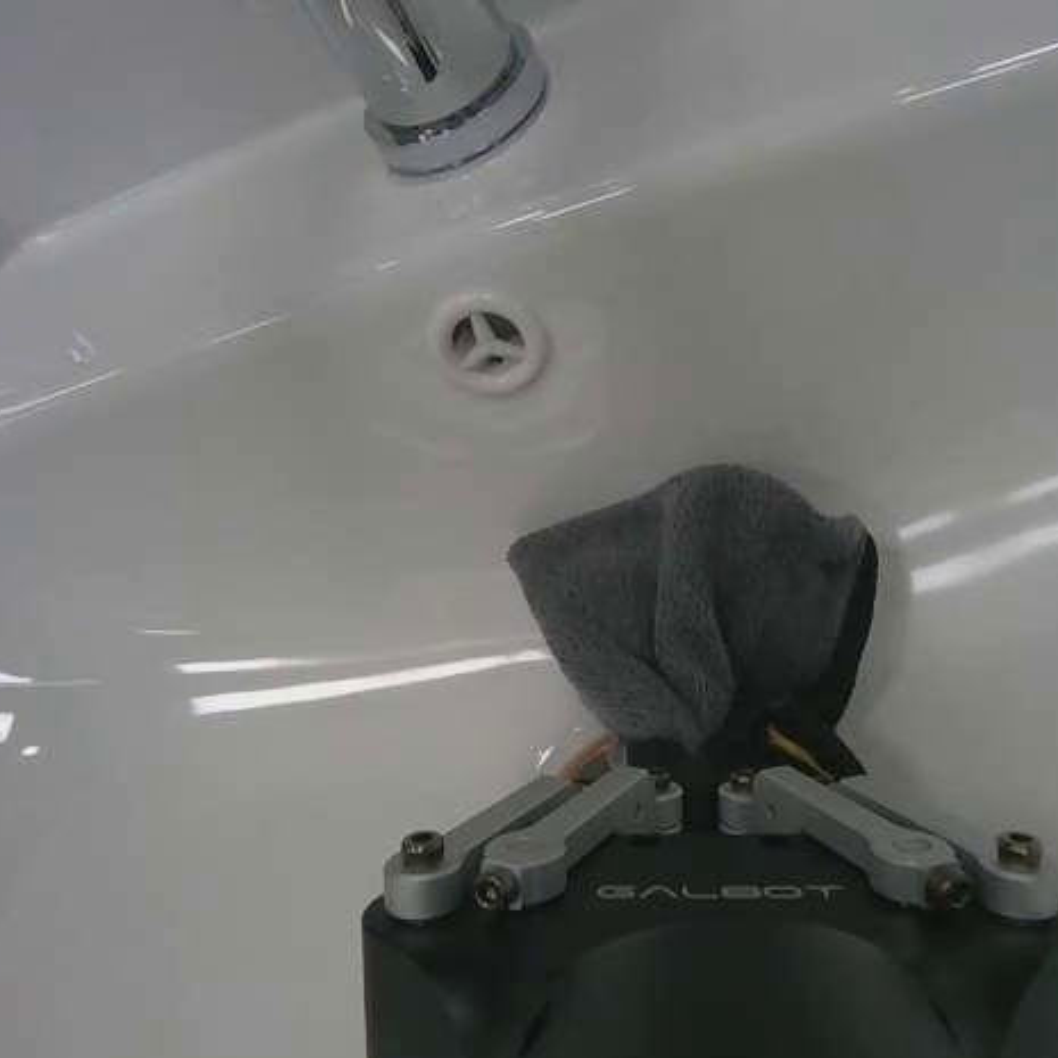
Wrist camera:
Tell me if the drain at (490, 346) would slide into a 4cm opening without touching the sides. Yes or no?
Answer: yes
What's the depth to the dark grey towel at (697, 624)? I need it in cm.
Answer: 18.6cm
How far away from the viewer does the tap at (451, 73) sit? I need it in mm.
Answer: 201mm
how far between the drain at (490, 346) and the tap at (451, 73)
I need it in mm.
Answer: 63mm
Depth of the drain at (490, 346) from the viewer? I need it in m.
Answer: 0.206m
